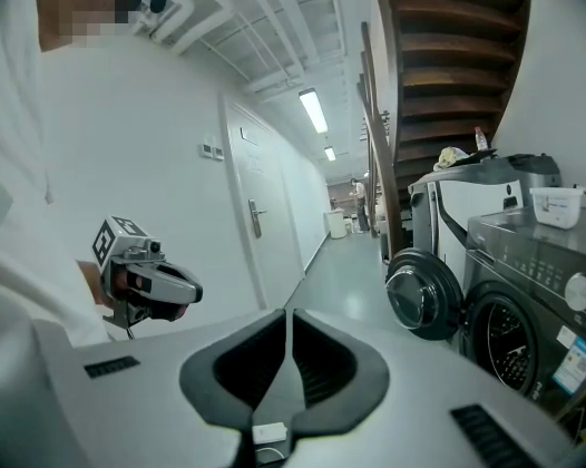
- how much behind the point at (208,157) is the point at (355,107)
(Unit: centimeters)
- It's 136 centimetres farther away.
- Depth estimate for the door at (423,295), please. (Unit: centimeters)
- Roughly 58 centimetres.
